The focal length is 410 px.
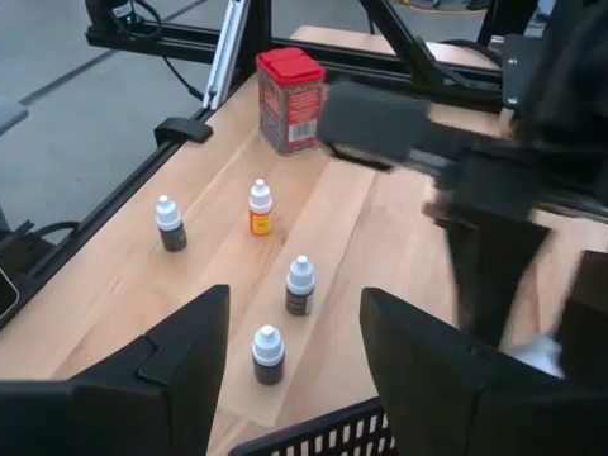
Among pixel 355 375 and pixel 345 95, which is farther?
pixel 355 375

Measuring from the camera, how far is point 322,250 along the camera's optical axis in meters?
0.323

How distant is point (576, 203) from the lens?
136 mm

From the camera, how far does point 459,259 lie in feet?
0.531

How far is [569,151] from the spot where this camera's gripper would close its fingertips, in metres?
0.087

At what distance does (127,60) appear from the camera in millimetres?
2367

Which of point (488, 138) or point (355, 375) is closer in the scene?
point (488, 138)

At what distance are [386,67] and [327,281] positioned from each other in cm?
33.7

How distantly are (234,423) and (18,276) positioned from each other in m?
0.177

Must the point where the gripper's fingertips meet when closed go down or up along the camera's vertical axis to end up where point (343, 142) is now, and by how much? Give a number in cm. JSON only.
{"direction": "up", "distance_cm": 4.5}

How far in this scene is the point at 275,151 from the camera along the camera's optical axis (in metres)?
0.416

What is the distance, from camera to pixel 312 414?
23.4 cm

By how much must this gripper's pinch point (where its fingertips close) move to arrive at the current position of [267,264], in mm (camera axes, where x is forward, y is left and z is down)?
(202, 28, 8)

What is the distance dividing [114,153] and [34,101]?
2.424 ft

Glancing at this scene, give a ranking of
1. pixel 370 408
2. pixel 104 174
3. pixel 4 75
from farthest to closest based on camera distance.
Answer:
pixel 4 75
pixel 104 174
pixel 370 408

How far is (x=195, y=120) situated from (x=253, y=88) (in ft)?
0.363

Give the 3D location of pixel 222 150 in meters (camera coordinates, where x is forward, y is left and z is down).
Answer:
(0.415, 0.084, -0.080)

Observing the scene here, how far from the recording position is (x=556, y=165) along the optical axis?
0.424ft

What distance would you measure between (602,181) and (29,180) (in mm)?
1866

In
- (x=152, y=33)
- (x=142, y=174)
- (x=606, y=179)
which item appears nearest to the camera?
(x=606, y=179)

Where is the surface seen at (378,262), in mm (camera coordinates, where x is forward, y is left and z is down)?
(318, -55, 26)

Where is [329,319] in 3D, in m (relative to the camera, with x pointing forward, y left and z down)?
(0.280, -0.017, 0.062)

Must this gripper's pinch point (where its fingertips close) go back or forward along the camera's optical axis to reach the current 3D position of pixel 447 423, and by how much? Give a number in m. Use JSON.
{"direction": "back", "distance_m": 0.042}

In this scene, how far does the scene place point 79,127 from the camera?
1840 mm

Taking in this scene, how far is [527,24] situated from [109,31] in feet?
2.355

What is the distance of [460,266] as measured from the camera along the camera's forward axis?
16.0cm
